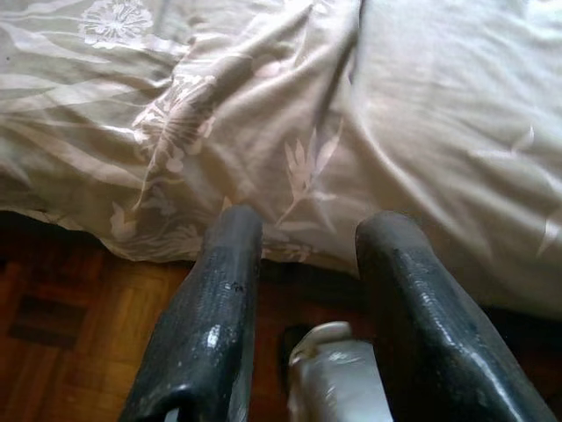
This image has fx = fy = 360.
Measured in 3D, the distance from the point at (327, 114) to the point at (118, 72) is 16.8 cm.
Going straight from the point at (334, 256) to the point at (359, 121) covers 11.7 cm.
The point at (359, 121) appears at a camera distance of 26.3 cm.
